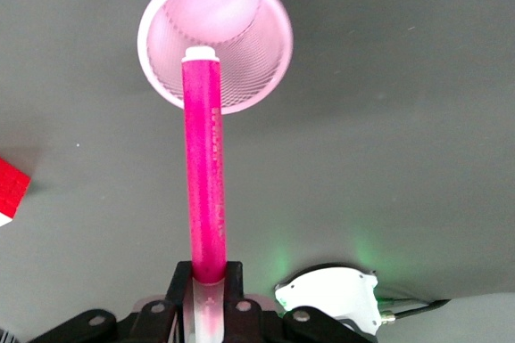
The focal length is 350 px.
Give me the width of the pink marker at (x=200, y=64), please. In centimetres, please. 1.4
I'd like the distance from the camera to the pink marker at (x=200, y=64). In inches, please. 4.9
